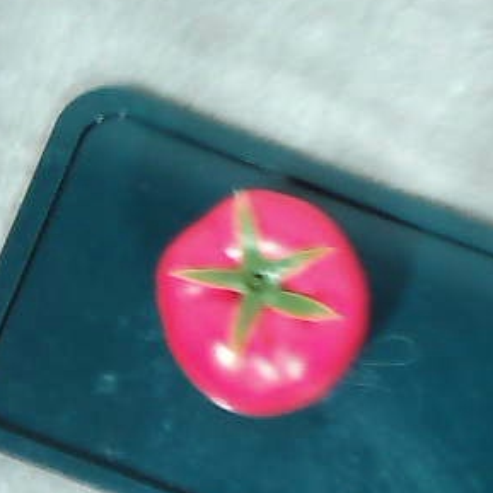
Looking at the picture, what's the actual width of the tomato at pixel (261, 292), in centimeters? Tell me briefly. The tomato at pixel (261, 292) is approximately 7.4 cm in width.
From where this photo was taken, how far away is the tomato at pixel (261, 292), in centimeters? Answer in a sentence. The camera sees the tomato at pixel (261, 292) at a depth of 26.1 cm.
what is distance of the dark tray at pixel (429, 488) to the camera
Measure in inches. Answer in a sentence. Seen from the camera, the dark tray at pixel (429, 488) lies at a depth of 12.5 in.
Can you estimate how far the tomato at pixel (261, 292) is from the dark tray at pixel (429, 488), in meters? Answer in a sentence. The dark tray at pixel (429, 488) and the tomato at pixel (261, 292) sit about 0.115 m from each other.
